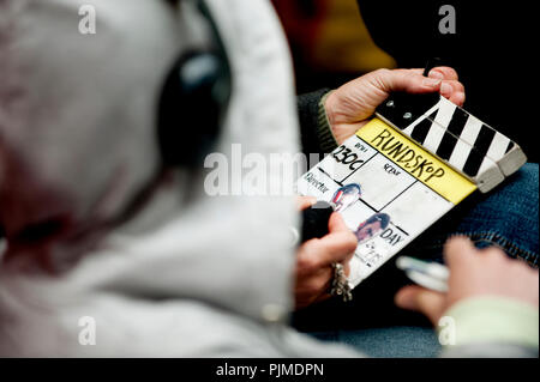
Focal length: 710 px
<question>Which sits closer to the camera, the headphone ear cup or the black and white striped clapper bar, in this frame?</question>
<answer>the headphone ear cup</answer>
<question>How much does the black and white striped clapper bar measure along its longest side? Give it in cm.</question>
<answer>15.9 centimetres</answer>
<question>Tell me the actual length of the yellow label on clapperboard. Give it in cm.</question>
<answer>13.3 centimetres</answer>
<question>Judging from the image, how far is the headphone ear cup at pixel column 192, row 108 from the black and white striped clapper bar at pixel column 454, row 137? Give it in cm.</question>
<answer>35.9 centimetres</answer>
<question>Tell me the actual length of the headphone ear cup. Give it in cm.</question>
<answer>8.5 centimetres</answer>
